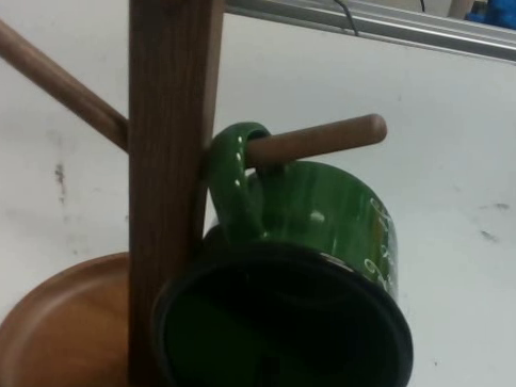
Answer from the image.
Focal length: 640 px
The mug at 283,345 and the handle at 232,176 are 9 centimeters apart.
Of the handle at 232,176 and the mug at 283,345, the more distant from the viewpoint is the mug.
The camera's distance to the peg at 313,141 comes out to 21 centimeters.
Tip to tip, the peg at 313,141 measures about 5 centimeters.
